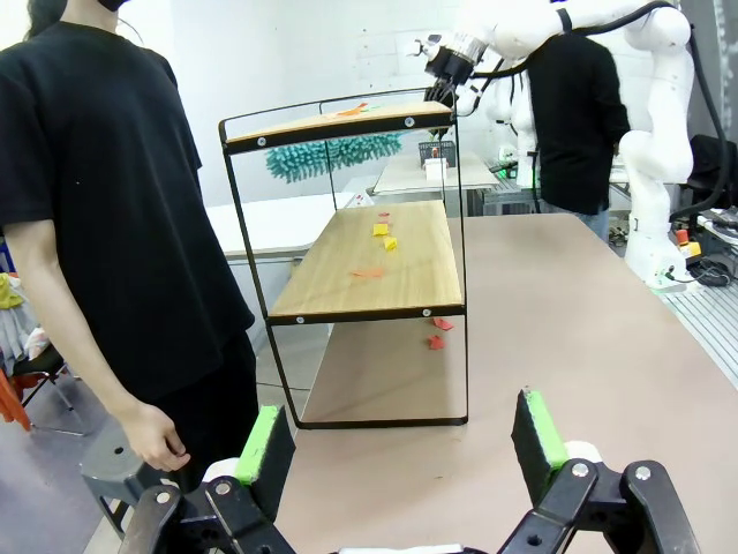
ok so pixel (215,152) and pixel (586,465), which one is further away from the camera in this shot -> Pixel (215,152).
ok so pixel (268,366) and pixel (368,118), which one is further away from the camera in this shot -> Pixel (268,366).
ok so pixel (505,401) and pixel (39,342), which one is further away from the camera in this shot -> Pixel (39,342).
